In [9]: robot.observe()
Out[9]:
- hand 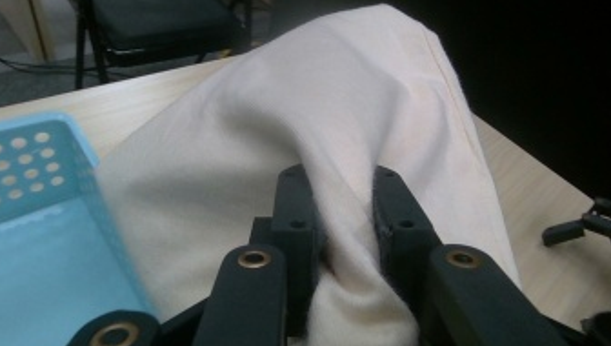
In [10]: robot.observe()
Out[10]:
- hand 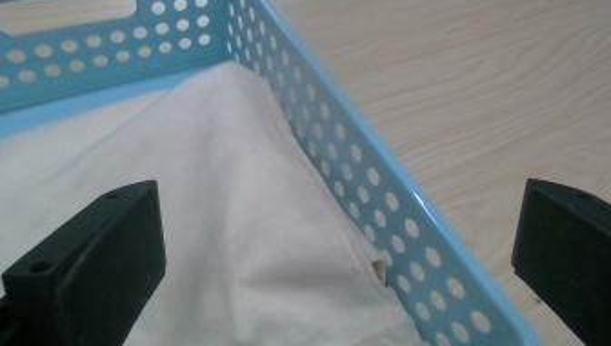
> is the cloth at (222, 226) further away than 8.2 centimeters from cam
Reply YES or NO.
YES
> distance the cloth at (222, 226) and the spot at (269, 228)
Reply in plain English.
~2.5 centimeters
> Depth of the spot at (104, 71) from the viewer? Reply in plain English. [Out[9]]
About 96.7 centimeters from the camera.
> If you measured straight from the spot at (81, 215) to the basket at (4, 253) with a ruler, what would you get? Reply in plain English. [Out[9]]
Around 5.8 centimeters, point to point.
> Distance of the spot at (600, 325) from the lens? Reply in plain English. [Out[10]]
Roughly 7.3 centimeters from the viewpoint.
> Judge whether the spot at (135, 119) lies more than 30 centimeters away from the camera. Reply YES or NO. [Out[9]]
YES
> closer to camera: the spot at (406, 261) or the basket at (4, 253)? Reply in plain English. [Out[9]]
Pretty sure it's the spot at (406, 261).
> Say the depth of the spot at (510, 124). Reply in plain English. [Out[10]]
33.2 centimeters or so.
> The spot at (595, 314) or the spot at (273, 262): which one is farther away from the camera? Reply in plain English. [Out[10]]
Probably the spot at (273, 262).
